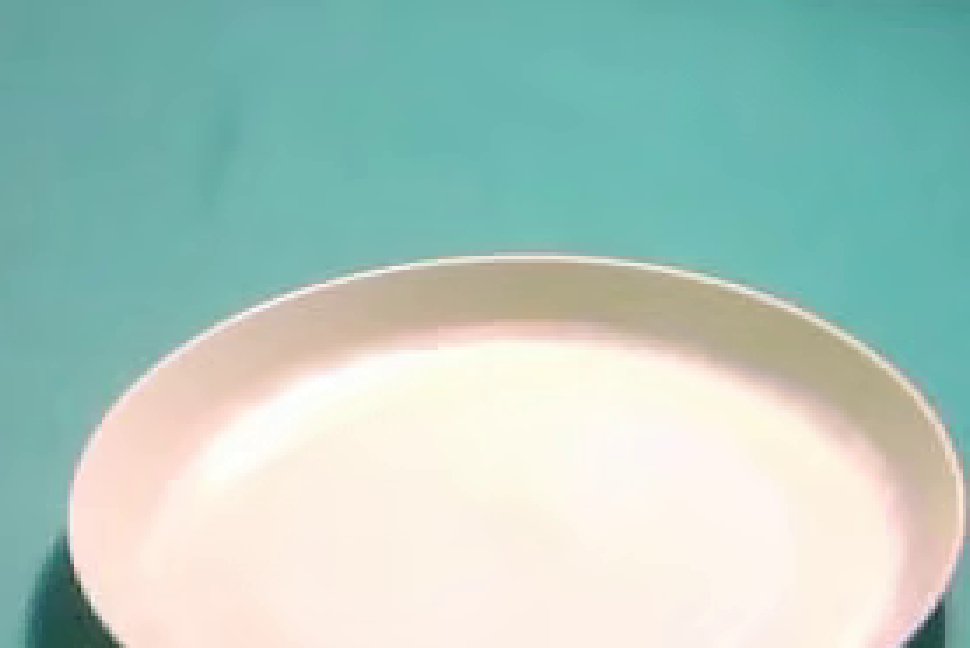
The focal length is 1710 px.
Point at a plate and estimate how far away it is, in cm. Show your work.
Position in the image: (516, 520)
Edge pixels: (68, 535), (964, 535)
Apparent span = 964 - 68 = 896 px
Physical span: about 17.6 cm
Distance = focal length * physical span / apparent span = 1710 * 17.6 / 896 = 33.6 cm
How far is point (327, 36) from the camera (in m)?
0.586
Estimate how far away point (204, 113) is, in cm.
53.7
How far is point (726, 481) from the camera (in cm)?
38.6
